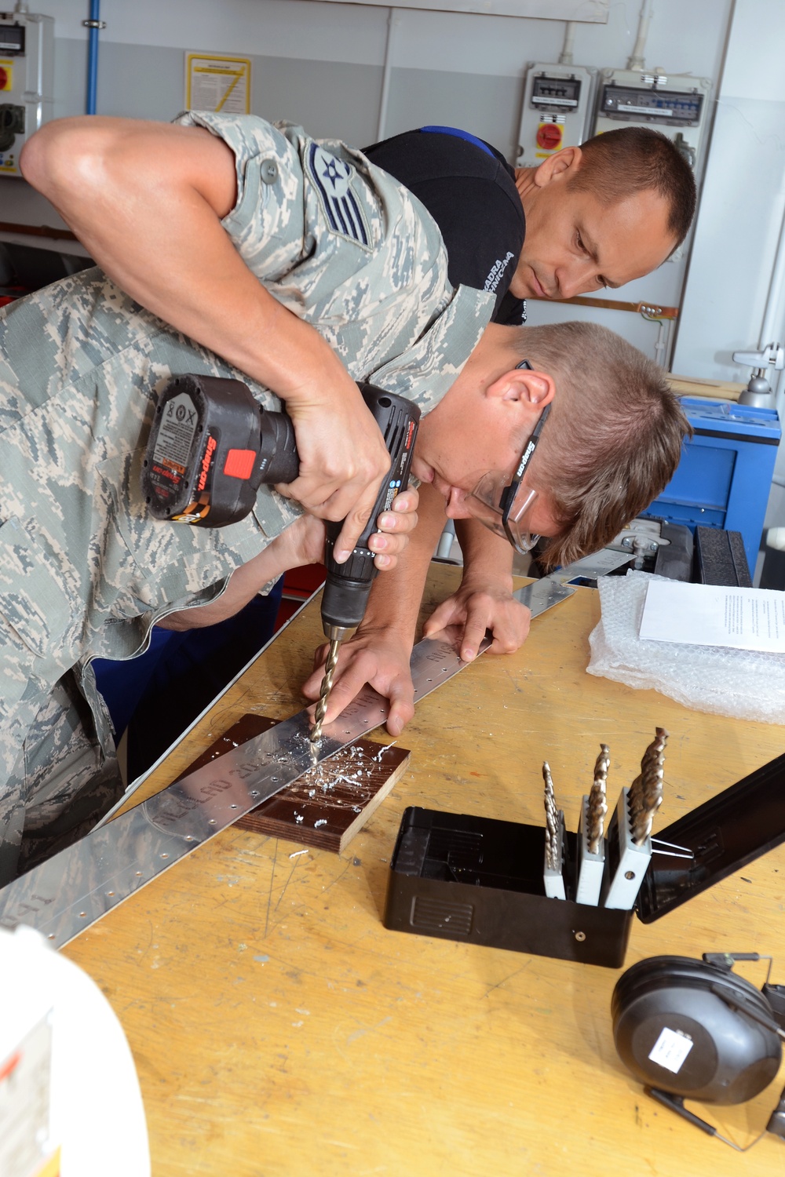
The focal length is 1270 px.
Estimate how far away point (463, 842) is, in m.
0.825
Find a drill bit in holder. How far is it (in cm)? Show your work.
Position in the image: (634, 829)
Edges: (615, 906), (658, 727)
Apparent span = √((658 - 615)² + (906 - 727)²) = 184 px
True span ≈ 11.0 cm
Distance from the camera = focal length · true span / apparent span = 1270 · 11.0 / 184 = 75.9 cm
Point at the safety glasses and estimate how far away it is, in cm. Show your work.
Position in the image: (509, 494)
Edges: (499, 534), (527, 360)
Apparent span = √((527 - 499)² + (534 - 360)²) = 176 px
True span ≈ 14.5 cm
Distance from the camera = focal length · true span / apparent span = 1270 · 14.5 / 176 = 104.6 cm
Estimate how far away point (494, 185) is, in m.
1.061
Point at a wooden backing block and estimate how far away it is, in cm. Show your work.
Position in the image: (319, 788)
Edges: (183, 774), (390, 791)
Apparent span = √((390 - 183)² + (791 - 774)²) = 208 px
True span ≈ 14.6 cm
Distance from the camera = focal length · true span / apparent span = 1270 · 14.6 / 208 = 89.1 cm
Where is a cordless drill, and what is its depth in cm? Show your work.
Position in the image: (254, 453)
Edges: (162, 393), (374, 573)
Apparent span = √((374 - 162)² + (573 - 393)²) = 278 px
True span ≈ 18.5 cm
Distance from the camera = focal length · true span / apparent span = 1270 · 18.5 / 278 = 84.5 cm
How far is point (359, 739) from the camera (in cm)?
98.5
